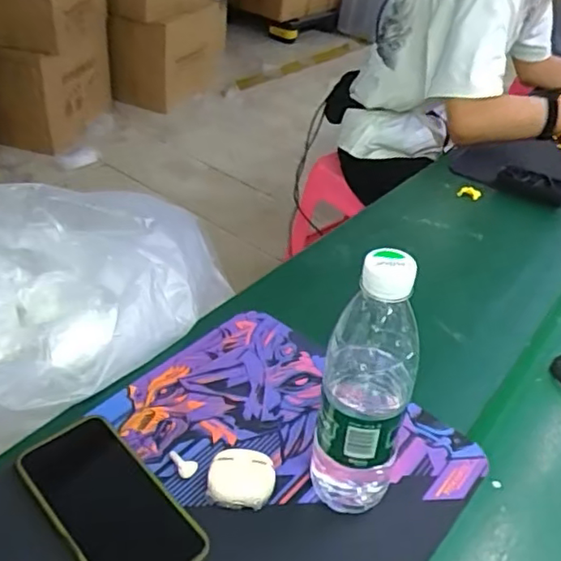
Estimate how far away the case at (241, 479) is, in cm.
48.4
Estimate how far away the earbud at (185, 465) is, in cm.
50.3
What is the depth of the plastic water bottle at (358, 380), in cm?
43.4
